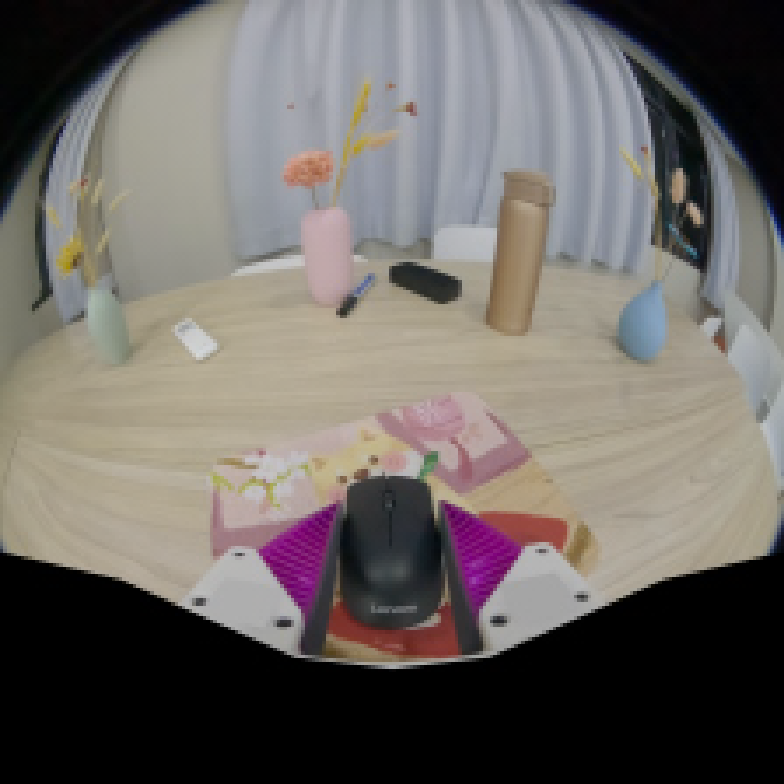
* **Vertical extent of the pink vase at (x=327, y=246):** 5 inches.
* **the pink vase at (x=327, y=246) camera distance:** 15 inches.
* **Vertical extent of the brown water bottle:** 8 inches.
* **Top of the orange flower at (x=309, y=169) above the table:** 9 inches.
